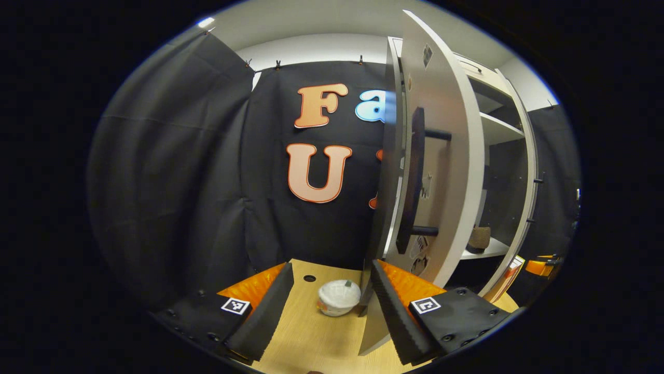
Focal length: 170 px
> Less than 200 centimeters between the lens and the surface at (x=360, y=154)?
Yes.
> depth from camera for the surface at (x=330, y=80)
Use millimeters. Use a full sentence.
The distance from the camera to the surface at (x=330, y=80) is 826 millimeters.
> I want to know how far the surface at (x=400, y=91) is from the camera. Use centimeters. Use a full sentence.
In camera coordinates, the surface at (x=400, y=91) has a depth of 30.1 centimeters.
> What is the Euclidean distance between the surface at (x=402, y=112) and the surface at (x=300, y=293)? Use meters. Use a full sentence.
The actual distance between the surface at (x=402, y=112) and the surface at (x=300, y=293) is close to 0.790 meters.
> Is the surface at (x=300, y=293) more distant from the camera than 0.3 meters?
Yes.
